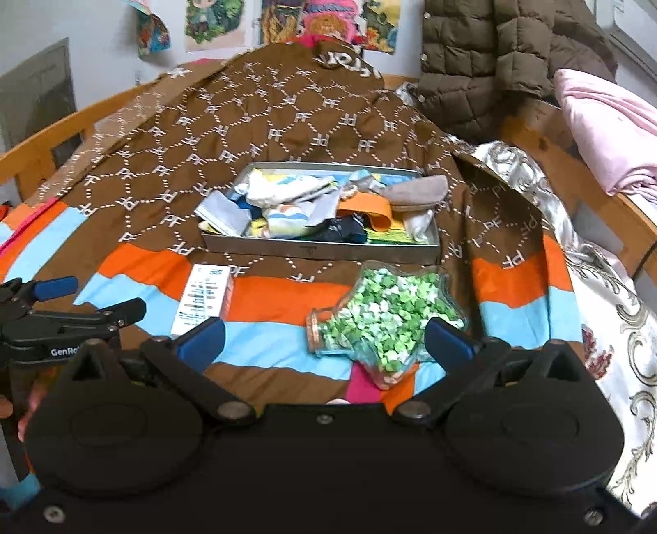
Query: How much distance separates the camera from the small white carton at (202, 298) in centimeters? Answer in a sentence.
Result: The distance between the camera and the small white carton at (202, 298) comes out to 36.9 centimeters.
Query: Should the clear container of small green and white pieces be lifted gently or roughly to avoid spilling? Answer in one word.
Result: Gently
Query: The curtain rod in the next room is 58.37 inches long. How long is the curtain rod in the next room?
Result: 58.37 inches
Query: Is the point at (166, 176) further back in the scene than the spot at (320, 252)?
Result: Yes
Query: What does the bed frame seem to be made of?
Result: Wood
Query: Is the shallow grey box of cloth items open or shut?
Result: The grey box is open, with its contents showing.
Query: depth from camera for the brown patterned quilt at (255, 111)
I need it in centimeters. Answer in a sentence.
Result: The brown patterned quilt at (255, 111) is at a depth of 66.1 centimeters.
